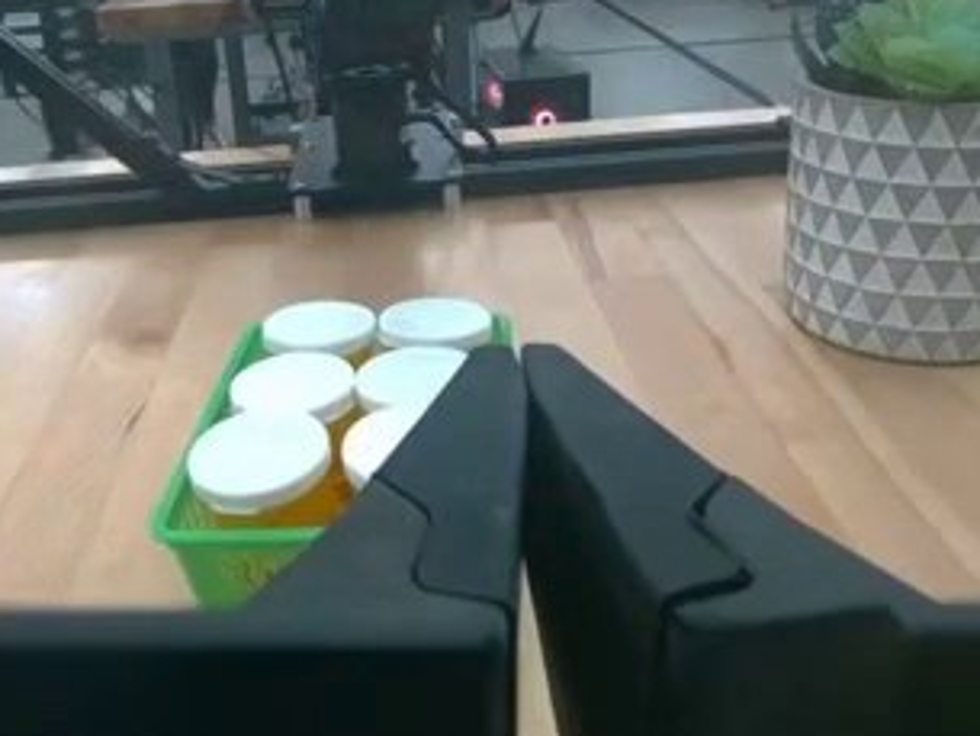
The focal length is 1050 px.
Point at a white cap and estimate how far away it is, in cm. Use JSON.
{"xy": [258, 454], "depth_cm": 33.4}
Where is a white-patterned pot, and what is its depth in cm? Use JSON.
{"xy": [930, 204], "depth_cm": 46.6}
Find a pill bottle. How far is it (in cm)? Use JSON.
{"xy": [432, 323], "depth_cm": 41.2}
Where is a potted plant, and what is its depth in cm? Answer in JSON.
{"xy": [936, 117], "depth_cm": 45.5}
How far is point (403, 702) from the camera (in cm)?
3.4
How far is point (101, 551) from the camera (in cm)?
40.0
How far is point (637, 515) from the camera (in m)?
0.069
